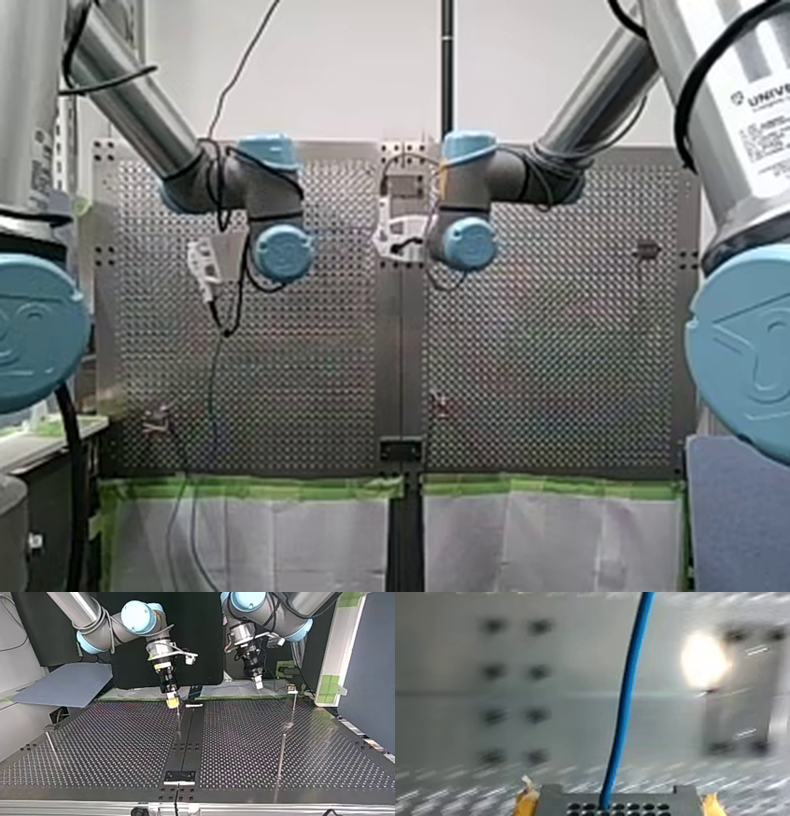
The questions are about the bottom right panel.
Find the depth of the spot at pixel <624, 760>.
35.9 centimeters
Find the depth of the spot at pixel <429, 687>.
33.7 centimeters
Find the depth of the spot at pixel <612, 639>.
34.5 centimeters
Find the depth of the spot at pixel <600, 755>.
35.7 centimeters
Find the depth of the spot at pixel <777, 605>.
35.4 centimeters
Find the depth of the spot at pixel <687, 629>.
35.0 centimeters
